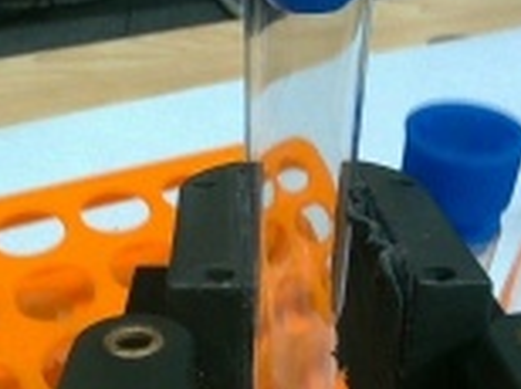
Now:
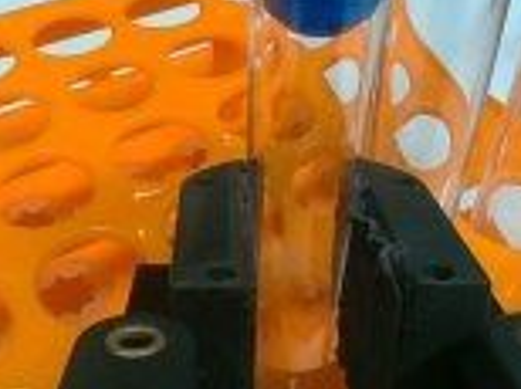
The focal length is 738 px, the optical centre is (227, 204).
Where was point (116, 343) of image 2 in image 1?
on the gripper
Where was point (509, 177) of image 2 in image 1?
out of view
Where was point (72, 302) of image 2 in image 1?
out of view
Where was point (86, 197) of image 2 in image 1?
hidden
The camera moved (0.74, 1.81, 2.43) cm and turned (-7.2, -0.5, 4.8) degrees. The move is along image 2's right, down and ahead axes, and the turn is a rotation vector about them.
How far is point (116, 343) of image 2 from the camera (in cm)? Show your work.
In image 1: it moves with the camera, so can't triangulate
Depth by eye ≈ 7.2 cm
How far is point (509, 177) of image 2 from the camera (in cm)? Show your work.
In image 1: out of view, so can't triangulate
Depth by eye ≈ 11.6 cm
